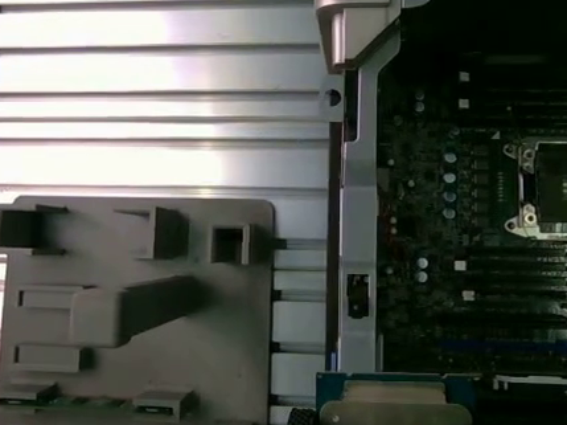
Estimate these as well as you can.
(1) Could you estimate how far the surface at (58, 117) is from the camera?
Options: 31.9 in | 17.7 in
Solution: 17.7 in
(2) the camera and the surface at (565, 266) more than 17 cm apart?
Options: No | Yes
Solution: Yes
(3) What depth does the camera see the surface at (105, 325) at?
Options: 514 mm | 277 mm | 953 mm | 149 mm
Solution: 277 mm
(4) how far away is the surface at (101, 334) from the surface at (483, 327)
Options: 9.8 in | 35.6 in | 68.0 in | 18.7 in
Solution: 9.8 in
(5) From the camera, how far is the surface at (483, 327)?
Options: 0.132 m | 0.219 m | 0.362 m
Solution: 0.362 m
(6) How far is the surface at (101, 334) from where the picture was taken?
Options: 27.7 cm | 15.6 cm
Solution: 27.7 cm
